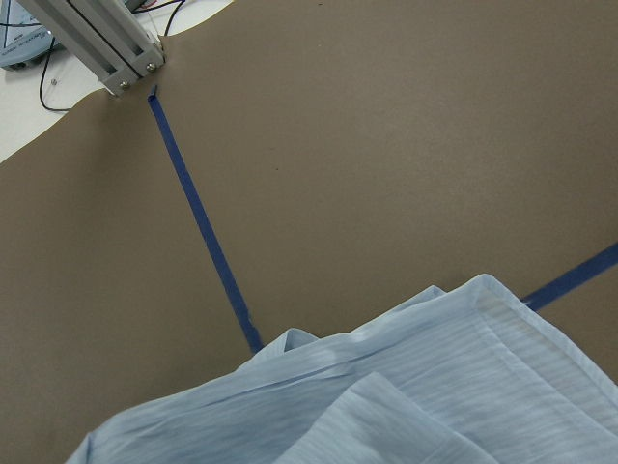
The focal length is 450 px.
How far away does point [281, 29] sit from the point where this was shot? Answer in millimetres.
424 mm
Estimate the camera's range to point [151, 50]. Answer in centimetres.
43.4 cm
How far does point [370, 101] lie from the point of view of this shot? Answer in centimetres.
35.8 cm
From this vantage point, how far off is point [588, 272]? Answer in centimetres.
25.9 cm
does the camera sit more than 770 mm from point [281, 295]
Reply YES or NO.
NO
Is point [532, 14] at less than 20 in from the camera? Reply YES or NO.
YES
